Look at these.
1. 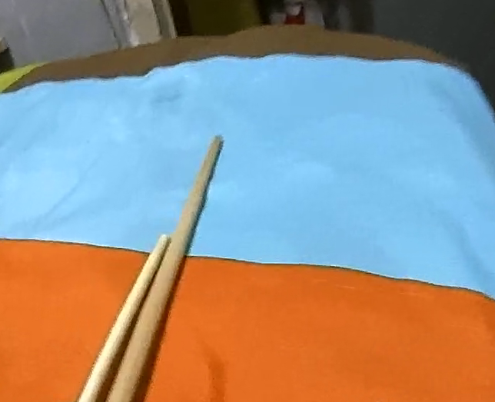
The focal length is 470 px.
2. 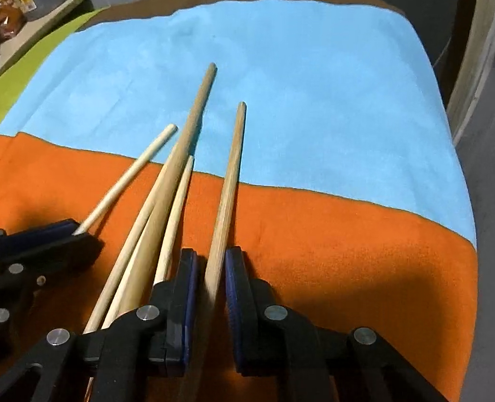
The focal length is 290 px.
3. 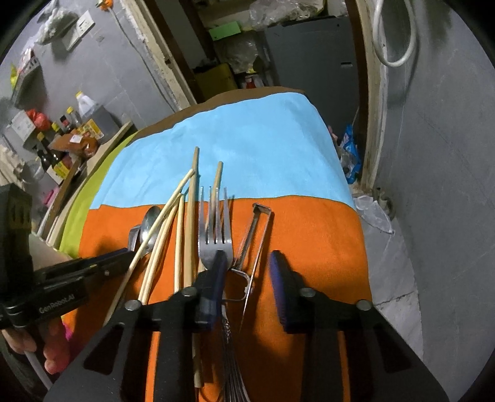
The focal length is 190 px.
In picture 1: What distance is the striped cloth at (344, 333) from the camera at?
about 5.7 inches
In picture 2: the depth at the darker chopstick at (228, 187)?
about 5.2 inches
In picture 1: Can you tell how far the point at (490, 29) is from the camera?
about 35.4 inches
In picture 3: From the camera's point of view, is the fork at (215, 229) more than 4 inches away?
yes
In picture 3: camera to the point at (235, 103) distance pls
about 10.4 inches
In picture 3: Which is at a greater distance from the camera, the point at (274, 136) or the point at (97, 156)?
the point at (97, 156)
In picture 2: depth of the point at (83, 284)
about 4.8 inches
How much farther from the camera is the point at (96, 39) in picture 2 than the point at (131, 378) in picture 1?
3.4 inches
